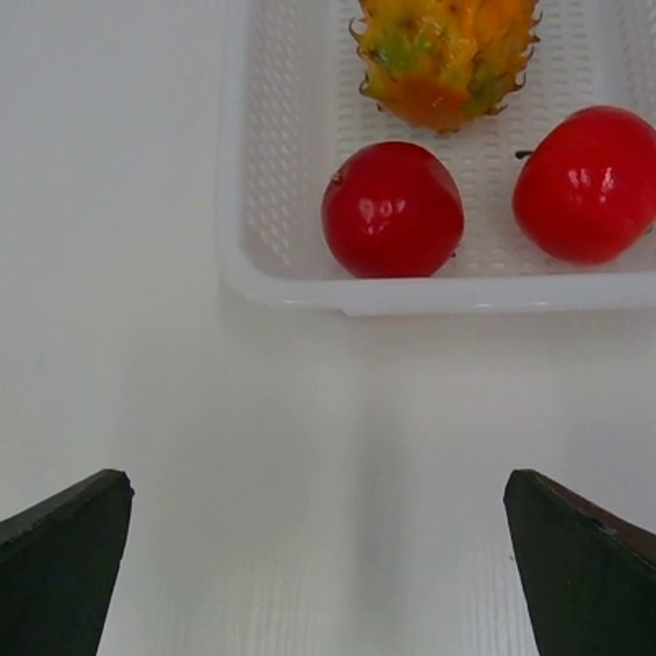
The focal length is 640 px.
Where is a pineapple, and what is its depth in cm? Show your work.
Location: (446, 49)
Edges: (367, 66), (524, 66)
Span in pixels = 524 - 367 = 157 px
Real span ≈ 8.9 cm
Distance = focal length * real span / span in pixels = 640 * 8.9 / 157 = 36.3 cm
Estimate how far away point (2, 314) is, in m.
0.416
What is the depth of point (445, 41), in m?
0.330
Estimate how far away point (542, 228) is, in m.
0.335
